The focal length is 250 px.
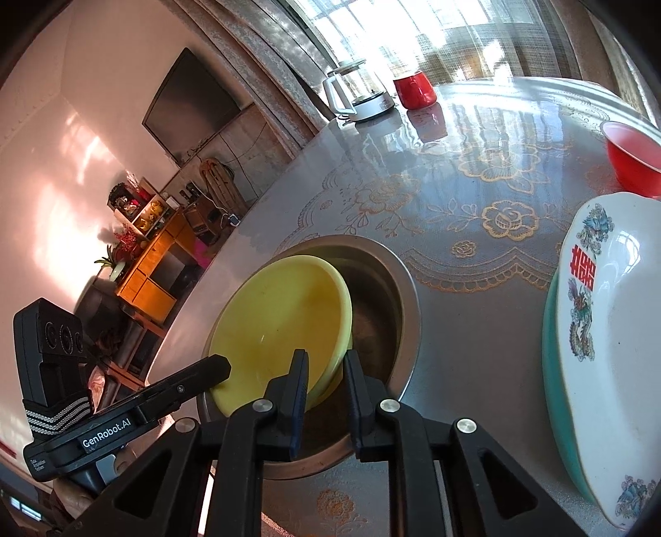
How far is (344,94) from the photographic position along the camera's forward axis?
49.4 centimetres

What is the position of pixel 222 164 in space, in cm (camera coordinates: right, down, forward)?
(-76.1, -92.2, 162.4)

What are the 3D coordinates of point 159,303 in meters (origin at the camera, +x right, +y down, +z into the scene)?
(-1.741, 0.163, 2.275)

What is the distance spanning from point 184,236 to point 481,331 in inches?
112.88

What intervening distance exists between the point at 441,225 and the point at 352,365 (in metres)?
0.172

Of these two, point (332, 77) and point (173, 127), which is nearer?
point (332, 77)

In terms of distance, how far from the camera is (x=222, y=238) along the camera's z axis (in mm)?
2029

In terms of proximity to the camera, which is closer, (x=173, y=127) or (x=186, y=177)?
(x=173, y=127)

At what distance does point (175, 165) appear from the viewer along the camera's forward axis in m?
1.832

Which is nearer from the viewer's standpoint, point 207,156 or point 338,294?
point 338,294

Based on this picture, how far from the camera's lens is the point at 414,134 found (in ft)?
1.199

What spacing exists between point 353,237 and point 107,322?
2.930m

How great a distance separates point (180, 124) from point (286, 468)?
6.836ft

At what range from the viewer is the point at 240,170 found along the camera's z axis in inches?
63.72

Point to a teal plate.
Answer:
[551,372]

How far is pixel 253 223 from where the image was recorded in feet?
1.528

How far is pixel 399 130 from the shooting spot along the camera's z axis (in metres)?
0.408

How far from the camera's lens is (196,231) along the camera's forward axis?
7.652ft
